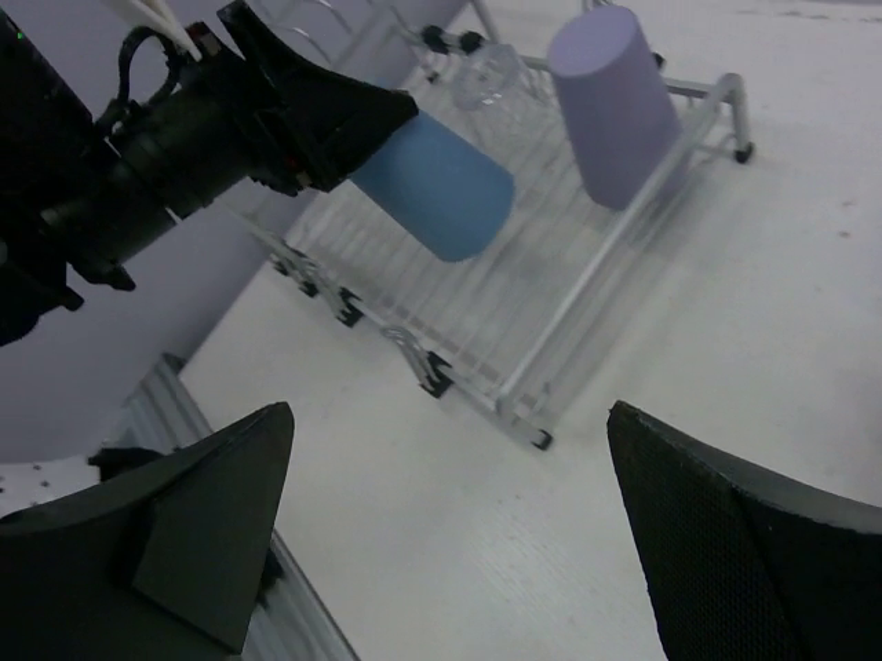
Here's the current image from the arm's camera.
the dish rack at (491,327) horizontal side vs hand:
Right
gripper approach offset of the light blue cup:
22.4 cm
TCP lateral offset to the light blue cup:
Left 0.5 cm
